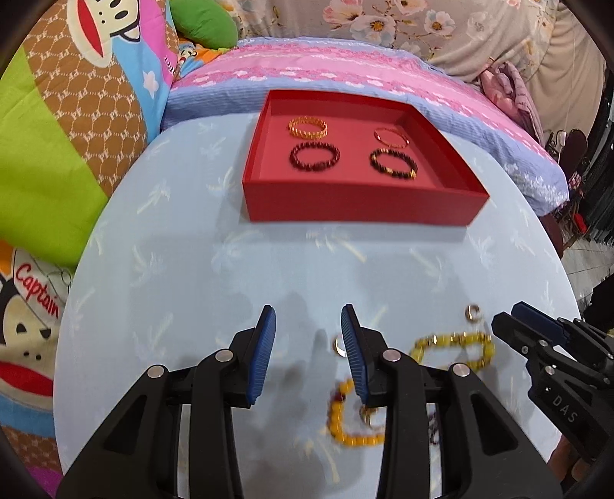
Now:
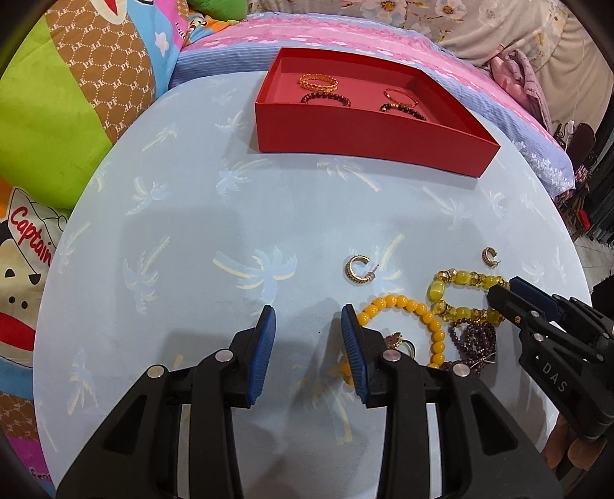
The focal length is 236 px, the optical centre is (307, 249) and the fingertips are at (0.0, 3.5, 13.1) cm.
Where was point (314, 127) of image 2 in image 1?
[302, 202]
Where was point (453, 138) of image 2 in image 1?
[442, 196]
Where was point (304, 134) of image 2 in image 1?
[293, 208]
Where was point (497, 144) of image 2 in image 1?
[487, 194]
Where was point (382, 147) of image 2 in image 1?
[370, 211]
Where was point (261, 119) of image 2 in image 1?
[250, 195]
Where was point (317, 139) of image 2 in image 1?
[305, 211]
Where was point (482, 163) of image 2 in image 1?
[472, 212]
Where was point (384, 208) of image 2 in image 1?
[370, 279]
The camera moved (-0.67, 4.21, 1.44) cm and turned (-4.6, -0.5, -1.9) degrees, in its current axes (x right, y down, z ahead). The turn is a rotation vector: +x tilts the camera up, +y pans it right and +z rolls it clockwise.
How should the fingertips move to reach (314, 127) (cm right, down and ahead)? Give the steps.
Match in image 1: (302, 202)
Lens distortion: too large to triangulate
Depth by eye ≈ 16.9 cm
Right of the camera ≈ 0.6 cm
Down from the camera ≈ -9.6 cm
Offset = (right, down, depth) - fingertips = (0.6, -9.6, 16.9) - (0.0, 3.5, 13.1) = (0.6, -13.1, 3.8) cm
Is that point where the fingertips would close? no
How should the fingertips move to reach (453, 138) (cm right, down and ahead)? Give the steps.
Match in image 1: (442, 196)
Lens distortion: too large to triangulate
Depth by eye ≈ 16.6 cm
Right of the camera ≈ 13.2 cm
Down from the camera ≈ -10.0 cm
Offset = (right, down, depth) - fingertips = (13.2, -10.0, 16.6) - (0.0, 3.5, 13.1) = (13.2, -13.5, 3.5) cm
Is that point where the fingertips would close? no
